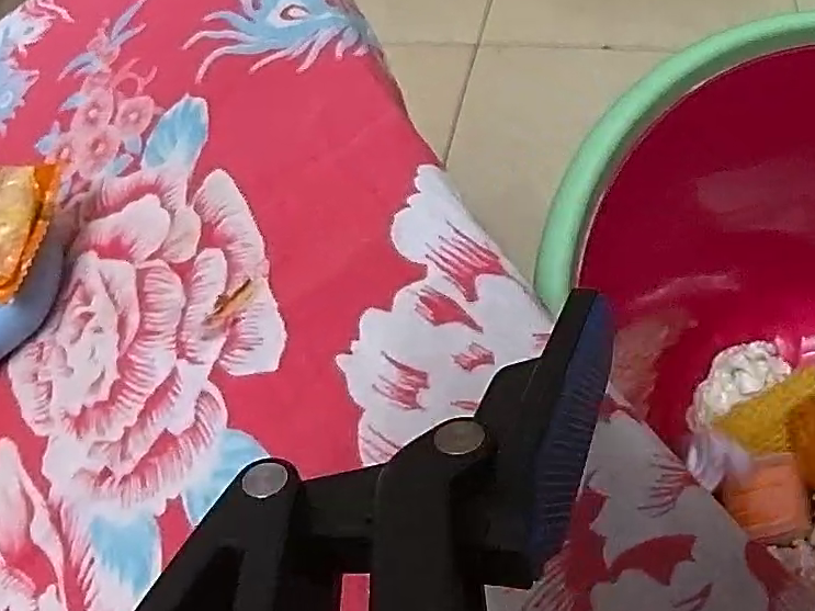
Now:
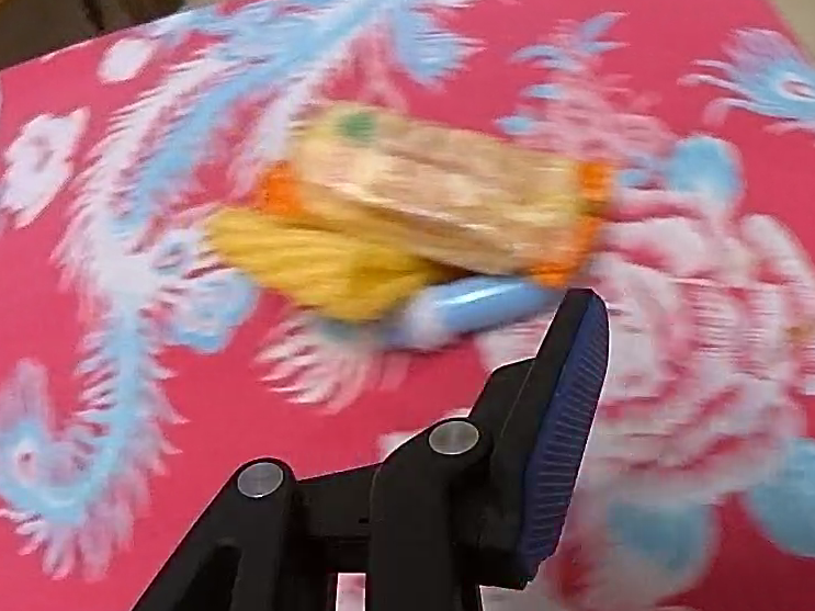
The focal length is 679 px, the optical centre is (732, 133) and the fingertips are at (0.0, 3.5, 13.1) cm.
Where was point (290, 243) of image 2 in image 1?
out of view
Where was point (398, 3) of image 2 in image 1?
out of view
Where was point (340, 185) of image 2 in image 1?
out of view
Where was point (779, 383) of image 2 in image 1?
[209, 365]
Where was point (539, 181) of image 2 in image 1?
out of view
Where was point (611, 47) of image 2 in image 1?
[133, 33]
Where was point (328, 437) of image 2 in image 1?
out of view
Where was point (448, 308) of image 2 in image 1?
out of view
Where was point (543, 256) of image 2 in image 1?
out of view
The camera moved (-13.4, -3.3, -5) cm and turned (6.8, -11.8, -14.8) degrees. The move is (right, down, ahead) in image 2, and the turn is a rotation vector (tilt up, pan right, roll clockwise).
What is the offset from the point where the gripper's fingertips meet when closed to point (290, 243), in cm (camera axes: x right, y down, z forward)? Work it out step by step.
Match in image 1: out of view, so can't triangulate
Depth by eye ~ 14.5 cm
Right of the camera ~ -11.3 cm
Down from the camera ~ 2.8 cm
From the fingertips = (right, down, depth) - fingertips = (-11.3, 2.8, 14.5) - (0.0, 3.5, 13.1) = (-11.3, -0.7, 1.4) cm
Between the fingers? no
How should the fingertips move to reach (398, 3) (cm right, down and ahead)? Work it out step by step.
Match in image 1: out of view, so can't triangulate
Depth by eye ~ 30.2 cm
Right of the camera ~ -16.5 cm
Down from the camera ~ -6.4 cm
From the fingertips = (right, down, depth) - fingertips = (-16.5, -6.4, 30.2) - (0.0, 3.5, 13.1) = (-16.5, -9.9, 17.1) cm
Between the fingers? no
